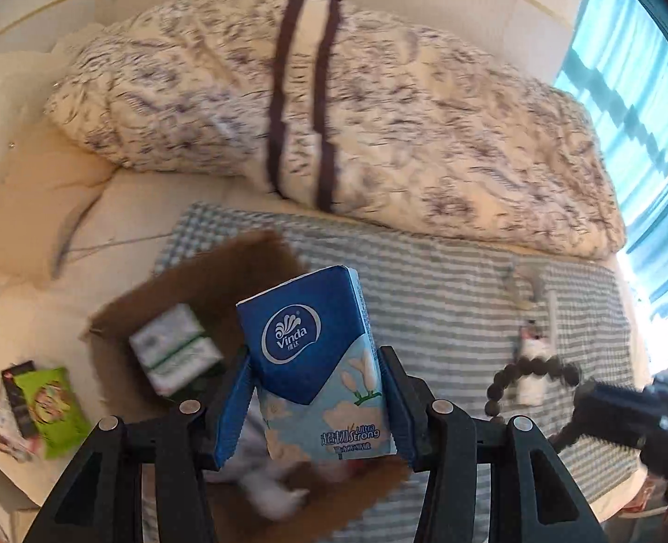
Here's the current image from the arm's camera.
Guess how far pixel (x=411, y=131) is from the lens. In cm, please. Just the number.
52.0
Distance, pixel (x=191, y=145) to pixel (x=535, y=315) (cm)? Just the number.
68.6
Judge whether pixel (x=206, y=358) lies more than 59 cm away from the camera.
No.
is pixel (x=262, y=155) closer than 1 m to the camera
Yes.
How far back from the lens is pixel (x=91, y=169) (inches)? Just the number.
16.9
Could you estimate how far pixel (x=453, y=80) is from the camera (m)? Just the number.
0.527
